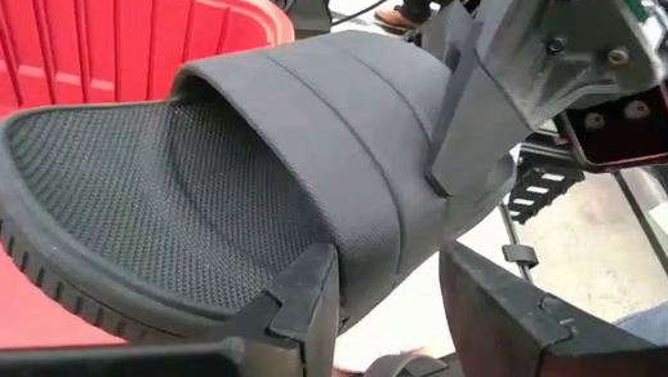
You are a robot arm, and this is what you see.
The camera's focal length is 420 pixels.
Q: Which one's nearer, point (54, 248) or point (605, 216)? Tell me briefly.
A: Point (54, 248), I think.
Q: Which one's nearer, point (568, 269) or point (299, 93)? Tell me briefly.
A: Point (299, 93), I think.
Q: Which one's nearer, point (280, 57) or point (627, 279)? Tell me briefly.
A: Point (280, 57), I think.
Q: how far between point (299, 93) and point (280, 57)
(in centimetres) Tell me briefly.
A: I get 1.8 centimeters.
